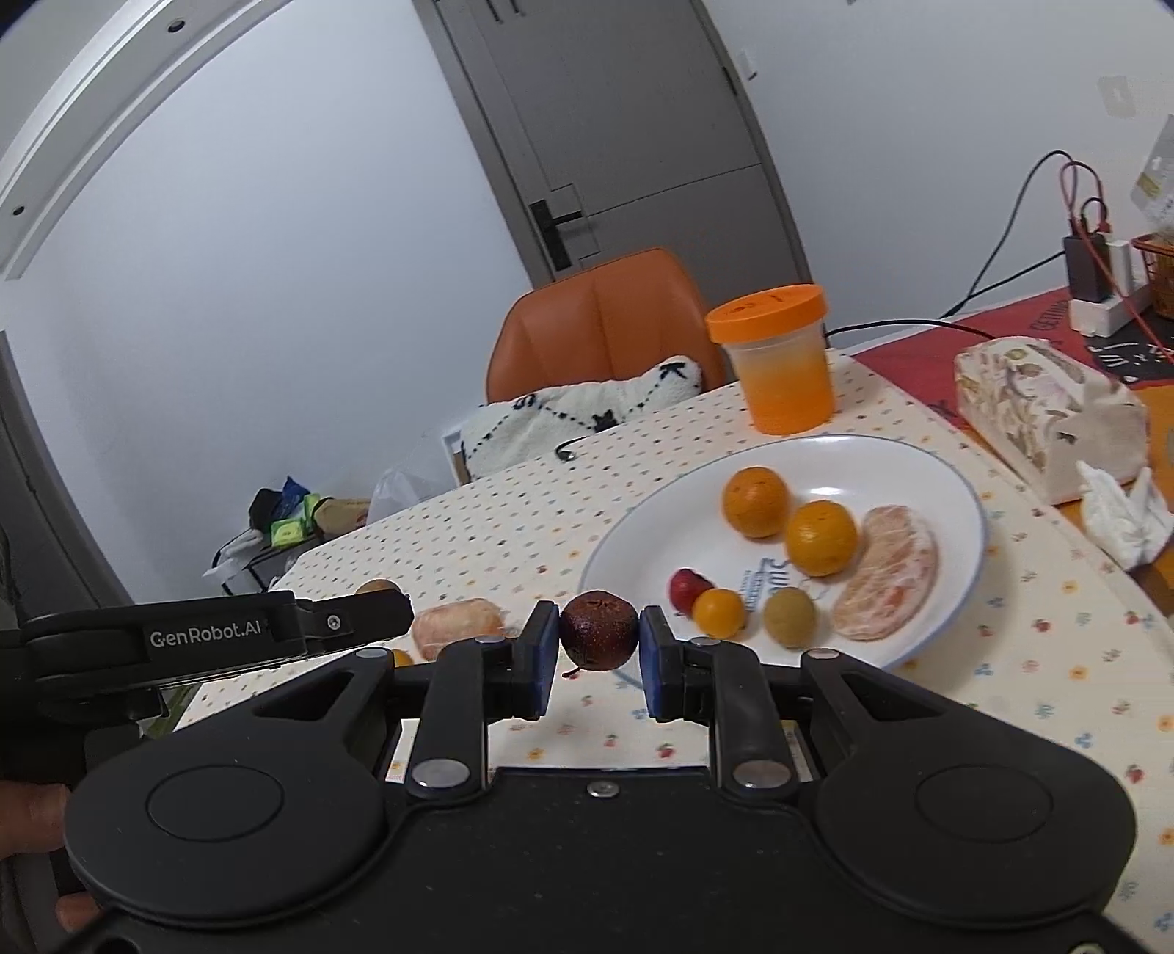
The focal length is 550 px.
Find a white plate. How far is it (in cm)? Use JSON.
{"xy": [679, 528], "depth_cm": 33.0}
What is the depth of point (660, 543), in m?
0.32
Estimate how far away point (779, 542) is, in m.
0.30
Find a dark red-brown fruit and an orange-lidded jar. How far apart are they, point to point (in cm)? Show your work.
Dark red-brown fruit: pixel (596, 624), depth ≈ 12.7 cm
Orange-lidded jar: pixel (772, 332), depth ≈ 38.5 cm
Difference in the image plane ≈ 19.4 cm
Depth difference = 38.5 − 12.7 = 25.8 cm
Total distance = √(difference in the image plane² + depth difference²) = √(19.4² + 25.8²) = 32.3 cm
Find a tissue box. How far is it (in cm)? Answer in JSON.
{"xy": [1045, 412], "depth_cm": 21.7}
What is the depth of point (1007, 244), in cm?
68.2
